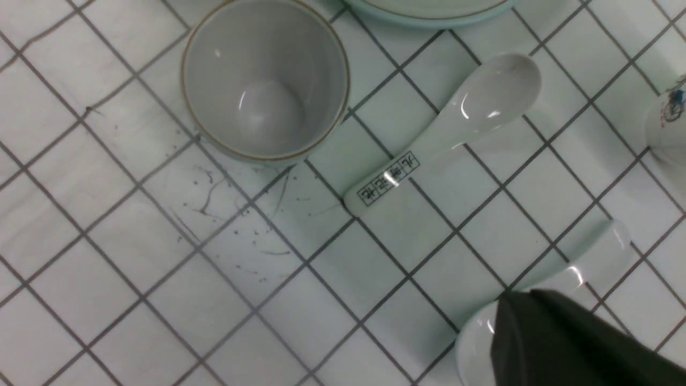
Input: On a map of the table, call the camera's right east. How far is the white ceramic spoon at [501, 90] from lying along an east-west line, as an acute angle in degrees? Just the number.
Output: 32
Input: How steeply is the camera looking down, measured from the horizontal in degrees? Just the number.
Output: 82
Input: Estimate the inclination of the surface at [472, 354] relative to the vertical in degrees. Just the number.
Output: 89
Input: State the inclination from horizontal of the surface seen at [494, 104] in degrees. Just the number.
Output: 29
